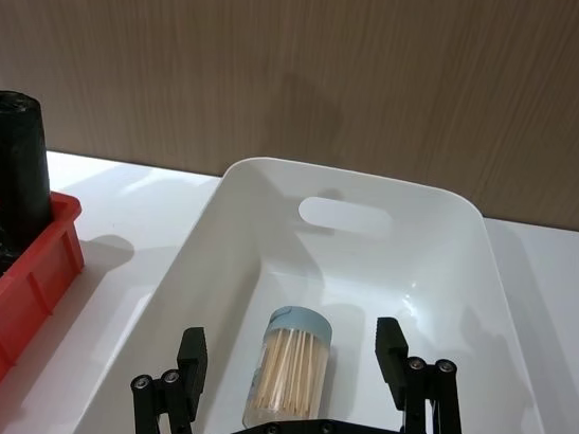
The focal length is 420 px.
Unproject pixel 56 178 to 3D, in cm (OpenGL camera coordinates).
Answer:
(-27.8, 4.6, -48.9)

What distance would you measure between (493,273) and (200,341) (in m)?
0.193

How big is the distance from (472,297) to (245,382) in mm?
175

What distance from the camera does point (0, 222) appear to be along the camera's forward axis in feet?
1.023

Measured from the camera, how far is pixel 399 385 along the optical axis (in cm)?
14.3

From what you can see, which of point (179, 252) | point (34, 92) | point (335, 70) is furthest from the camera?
point (34, 92)

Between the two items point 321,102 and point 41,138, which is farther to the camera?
point 321,102

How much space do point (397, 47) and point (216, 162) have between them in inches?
9.60

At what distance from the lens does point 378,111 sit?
17.12 inches

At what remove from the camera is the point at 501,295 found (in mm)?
247

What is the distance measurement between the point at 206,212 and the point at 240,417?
147 millimetres

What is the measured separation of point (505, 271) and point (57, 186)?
503 mm

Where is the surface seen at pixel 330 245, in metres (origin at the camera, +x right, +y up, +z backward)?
(0.037, -0.025, -0.375)

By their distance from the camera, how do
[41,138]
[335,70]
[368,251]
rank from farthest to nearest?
[335,70] → [368,251] → [41,138]

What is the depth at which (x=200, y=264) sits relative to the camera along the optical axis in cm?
28.5

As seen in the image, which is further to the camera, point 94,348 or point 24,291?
point 94,348

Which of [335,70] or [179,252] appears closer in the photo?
[179,252]

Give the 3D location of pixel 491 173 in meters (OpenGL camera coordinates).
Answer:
(0.223, 0.049, -0.460)

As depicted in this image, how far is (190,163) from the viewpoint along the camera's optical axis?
0.515 m

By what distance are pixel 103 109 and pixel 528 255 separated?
1.667ft

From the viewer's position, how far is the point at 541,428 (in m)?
0.190

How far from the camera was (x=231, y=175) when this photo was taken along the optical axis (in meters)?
0.323

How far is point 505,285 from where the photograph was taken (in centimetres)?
42.0
